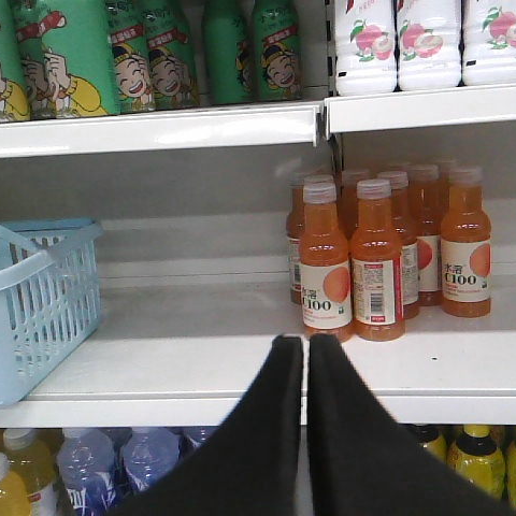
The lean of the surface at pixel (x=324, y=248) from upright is 25 degrees.
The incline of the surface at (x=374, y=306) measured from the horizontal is 89 degrees.
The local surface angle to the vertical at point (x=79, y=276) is 7 degrees.
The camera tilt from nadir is 72 degrees.
